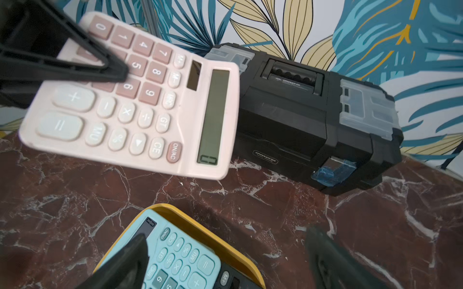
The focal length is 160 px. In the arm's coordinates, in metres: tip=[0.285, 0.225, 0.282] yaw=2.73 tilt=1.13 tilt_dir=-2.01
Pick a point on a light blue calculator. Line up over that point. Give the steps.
Light blue calculator: at (184, 265)
Going straight down, the gripper lands at: (220, 260)
Gap right in the picture ≈ -0.052 m
Gap up in the picture ≈ -0.006 m
Picture right, in the arm's axes = (cos(yaw), sin(yaw)) = (cos(2.73), sin(2.73)) = (-0.916, 0.400)
Picture up, in the arm's axes = (-sin(yaw), cos(yaw)) = (-0.400, -0.916)
Move = gap right × picture right + gap up × picture up = -0.052 × (-0.916, 0.400) + (-0.006) × (-0.400, -0.916) = (0.050, -0.015) m
New position = tip + move = (0.285, 0.225) + (0.050, -0.015) = (0.335, 0.210) m
Distance to move = √(0.050² + (-0.015)²) = 0.052 m
Lined up already (within 0.02 m)? 0.052 ≥ 0.02, so no
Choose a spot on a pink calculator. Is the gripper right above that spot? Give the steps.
Pink calculator: at (156, 122)
Going straight down, the gripper lands at: (220, 260)
Gap right in the picture ≈ -0.061 m
Gap up in the picture ≈ 0.076 m
Picture right, in the arm's axes = (cos(yaw), sin(yaw)) = (cos(2.73), sin(2.73)) = (-0.916, 0.400)
Picture up, in the arm's axes = (-sin(yaw), cos(yaw)) = (-0.400, -0.916)
Move = gap right × picture right + gap up × picture up = -0.061 × (-0.916, 0.400) + 0.076 × (-0.400, -0.916) = (0.025, -0.094) m
New position = tip + move = (0.285, 0.225) + (0.025, -0.094) = (0.310, 0.131) m
Distance to move = √(0.025² + (-0.094)²) = 0.097 m
Lined up (within 0.02 m)? 0.097 ≥ 0.02, so no
